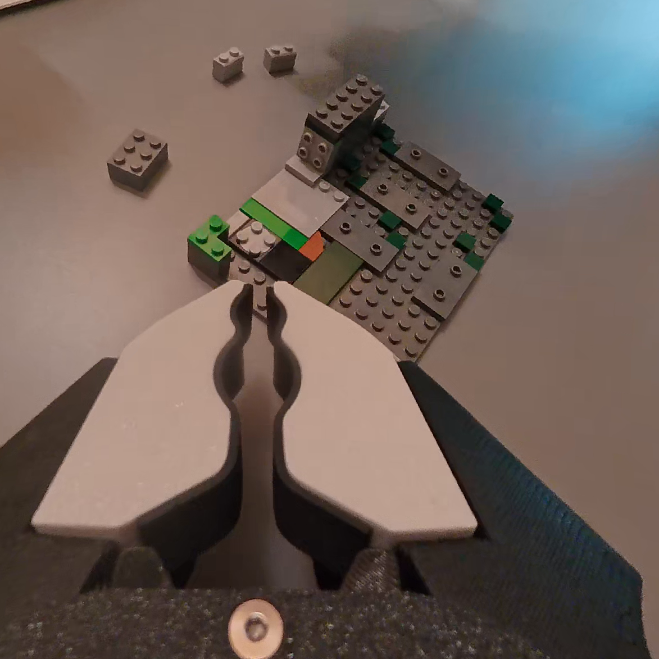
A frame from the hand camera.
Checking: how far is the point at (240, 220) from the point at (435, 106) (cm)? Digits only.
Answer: 15
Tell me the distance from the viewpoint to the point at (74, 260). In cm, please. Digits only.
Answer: 16
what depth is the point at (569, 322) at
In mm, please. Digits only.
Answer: 219
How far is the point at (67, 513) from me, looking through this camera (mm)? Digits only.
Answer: 60
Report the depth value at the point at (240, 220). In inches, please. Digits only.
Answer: 7
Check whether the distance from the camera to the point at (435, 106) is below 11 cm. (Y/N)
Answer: N
